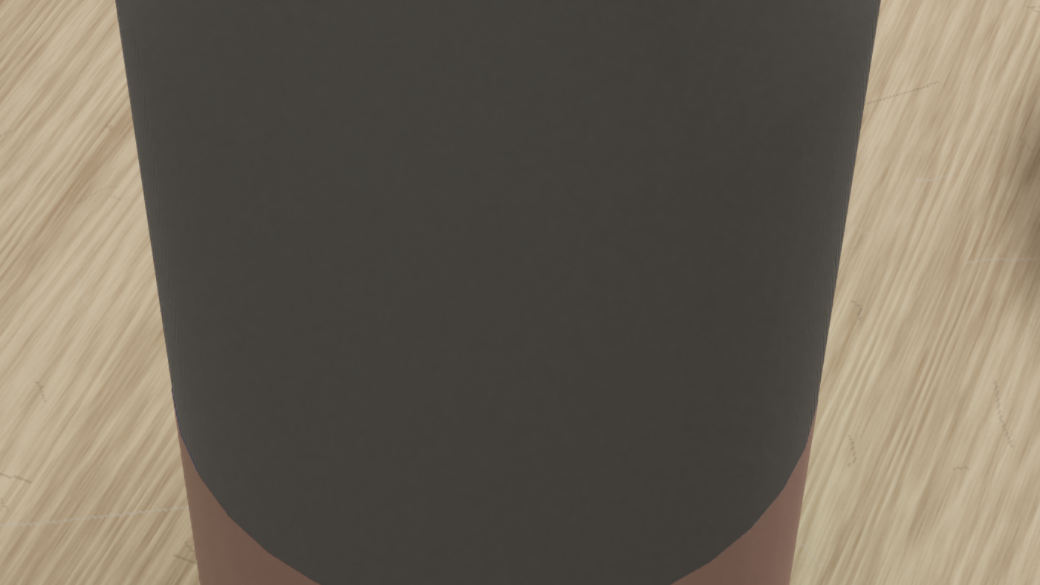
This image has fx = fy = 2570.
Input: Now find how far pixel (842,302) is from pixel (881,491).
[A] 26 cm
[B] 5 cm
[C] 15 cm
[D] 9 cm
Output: [B] 5 cm
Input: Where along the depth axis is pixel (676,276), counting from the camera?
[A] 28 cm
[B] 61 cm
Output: [A] 28 cm
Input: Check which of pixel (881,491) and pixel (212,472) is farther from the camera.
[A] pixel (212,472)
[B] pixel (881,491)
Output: [B] pixel (881,491)
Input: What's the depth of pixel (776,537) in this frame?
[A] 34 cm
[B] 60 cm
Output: [A] 34 cm
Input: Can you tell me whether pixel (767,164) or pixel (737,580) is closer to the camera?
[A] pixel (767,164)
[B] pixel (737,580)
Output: [A] pixel (767,164)
